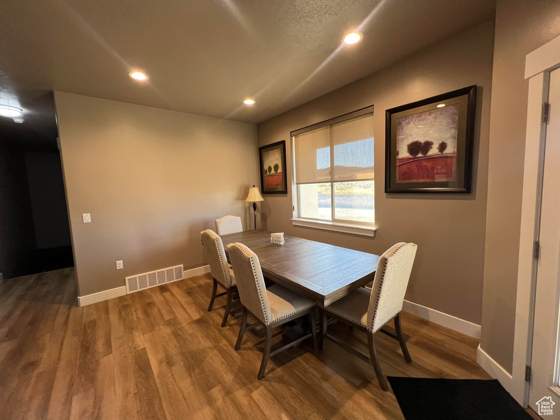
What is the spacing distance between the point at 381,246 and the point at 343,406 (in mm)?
1592

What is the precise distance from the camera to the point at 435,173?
2041 mm

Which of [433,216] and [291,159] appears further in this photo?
[291,159]

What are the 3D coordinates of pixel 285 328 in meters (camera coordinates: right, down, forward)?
(0.05, 1.18, 2.19)

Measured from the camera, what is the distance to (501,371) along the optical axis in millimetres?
1486

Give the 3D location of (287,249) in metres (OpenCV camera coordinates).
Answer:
(0.08, 0.42, 2.33)

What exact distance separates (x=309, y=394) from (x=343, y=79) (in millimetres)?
2988

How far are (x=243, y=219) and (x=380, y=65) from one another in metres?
3.10

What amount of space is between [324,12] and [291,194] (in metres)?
2.44

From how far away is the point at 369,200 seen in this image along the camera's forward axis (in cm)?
269

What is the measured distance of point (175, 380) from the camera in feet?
5.37

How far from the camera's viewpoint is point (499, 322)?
149 cm

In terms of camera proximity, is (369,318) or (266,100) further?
(266,100)

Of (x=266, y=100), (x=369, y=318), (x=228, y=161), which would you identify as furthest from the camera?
(x=228, y=161)

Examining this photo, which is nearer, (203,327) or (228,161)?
(203,327)

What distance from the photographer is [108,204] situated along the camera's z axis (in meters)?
2.94

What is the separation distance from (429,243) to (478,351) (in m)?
0.89

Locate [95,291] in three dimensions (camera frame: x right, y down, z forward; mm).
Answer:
(-2420, 1065, 2891)

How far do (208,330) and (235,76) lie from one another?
105 inches

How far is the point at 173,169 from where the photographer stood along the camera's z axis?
3418mm

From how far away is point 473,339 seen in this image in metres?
1.93

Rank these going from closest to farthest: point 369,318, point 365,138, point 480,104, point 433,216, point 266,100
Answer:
point 369,318, point 480,104, point 433,216, point 365,138, point 266,100

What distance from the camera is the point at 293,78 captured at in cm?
248
